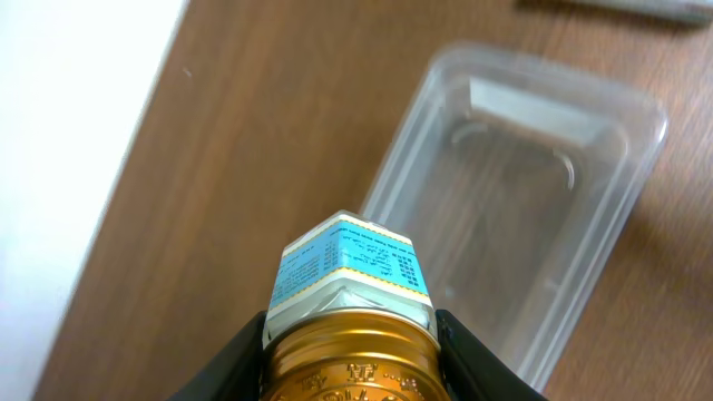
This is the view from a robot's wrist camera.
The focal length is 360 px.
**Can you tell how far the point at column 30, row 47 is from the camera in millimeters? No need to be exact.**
About 338 millimeters

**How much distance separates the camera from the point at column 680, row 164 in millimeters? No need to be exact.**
About 264 millimeters

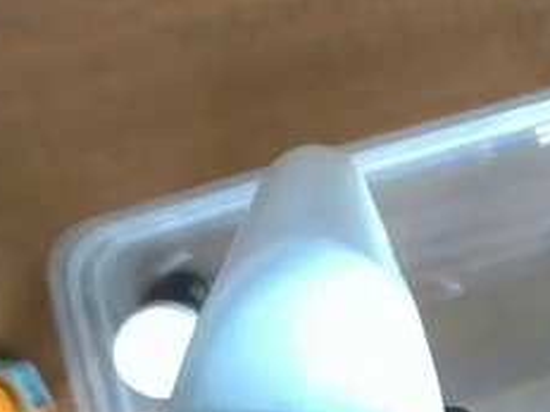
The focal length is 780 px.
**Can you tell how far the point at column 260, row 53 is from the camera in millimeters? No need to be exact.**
About 390 millimeters

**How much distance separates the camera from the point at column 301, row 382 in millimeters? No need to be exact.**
About 78 millimeters

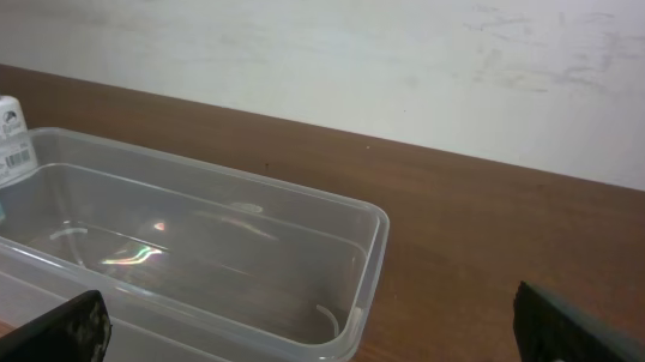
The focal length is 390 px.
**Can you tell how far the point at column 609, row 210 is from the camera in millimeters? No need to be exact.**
About 512 millimeters

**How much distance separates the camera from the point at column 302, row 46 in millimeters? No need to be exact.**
About 608 millimeters

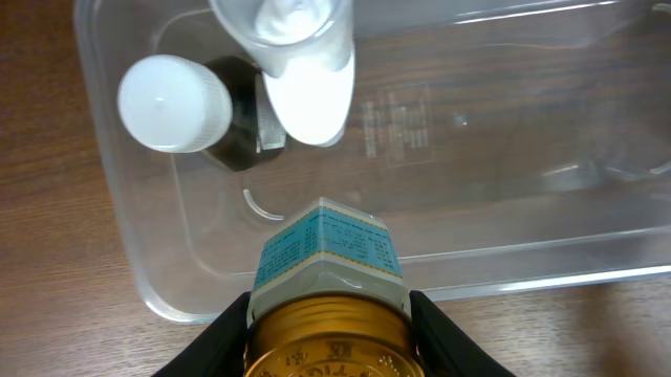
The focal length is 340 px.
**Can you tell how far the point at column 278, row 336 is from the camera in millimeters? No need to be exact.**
About 70 millimeters

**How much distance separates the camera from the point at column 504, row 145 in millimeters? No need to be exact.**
About 217 millimeters

